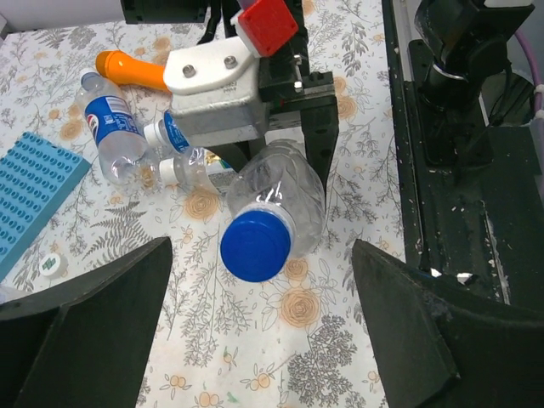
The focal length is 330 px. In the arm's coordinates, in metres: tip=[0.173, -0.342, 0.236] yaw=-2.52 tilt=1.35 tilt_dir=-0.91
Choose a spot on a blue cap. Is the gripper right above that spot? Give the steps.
Blue cap: pixel (256, 242)
Going straight down, the gripper lands at: (262, 247)
Error right in the image ≈ -0.001 m
Error up in the image ≈ -0.002 m
Image right, in the arm's axes = (cos(yaw), sin(yaw)) = (cos(-2.52), sin(-2.52)) = (-0.813, -0.582)
Image up, in the arm's axes = (-sin(yaw), cos(yaw)) = (0.582, -0.813)
Move = error right * image right + error up * image up = -0.001 * (-0.813, -0.582) + (-0.002) * (0.582, -0.813) = (0.000, 0.002) m
Target = tip + move = (0.173, -0.342) + (0.000, 0.002) = (0.173, -0.340) m
Distance to move = sqrt(0.000^2 + 0.002^2) = 0.002 m
Lined up (within 0.02 m)? 0.002 < 0.02, so yes
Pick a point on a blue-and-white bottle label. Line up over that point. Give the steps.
Blue-and-white bottle label: pixel (108, 115)
Going straight down, the gripper lands at: (262, 247)
Error right in the image ≈ -0.229 m
Error up in the image ≈ 0.244 m
Image right, in the arm's axes = (cos(yaw), sin(yaw)) = (cos(-2.52), sin(-2.52)) = (-0.813, -0.582)
Image up, in the arm's axes = (-sin(yaw), cos(yaw)) = (0.582, -0.813)
Move = error right * image right + error up * image up = -0.229 * (-0.813, -0.582) + 0.244 * (0.582, -0.813) = (0.328, -0.065) m
Target = tip + move = (0.173, -0.342) + (0.328, -0.065) = (0.501, -0.407) m
Distance to move = sqrt(0.328^2 + (-0.065)^2) = 0.334 m
Lined up to begin with (within 0.02 m)? 0.334 >= 0.02, so no
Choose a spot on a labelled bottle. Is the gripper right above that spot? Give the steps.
Labelled bottle: pixel (195, 167)
Going straight down, the gripper lands at: (262, 247)
Error right in the image ≈ -0.104 m
Error up in the image ≈ 0.153 m
Image right, in the arm's axes = (cos(yaw), sin(yaw)) = (cos(-2.52), sin(-2.52)) = (-0.813, -0.582)
Image up, in the arm's axes = (-sin(yaw), cos(yaw)) = (0.582, -0.813)
Move = error right * image right + error up * image up = -0.104 * (-0.813, -0.582) + 0.153 * (0.582, -0.813) = (0.174, -0.064) m
Target = tip + move = (0.173, -0.342) + (0.174, -0.064) = (0.347, -0.406) m
Distance to move = sqrt(0.174^2 + (-0.064)^2) = 0.185 m
Lined up (within 0.02 m)? 0.185 >= 0.02, so no
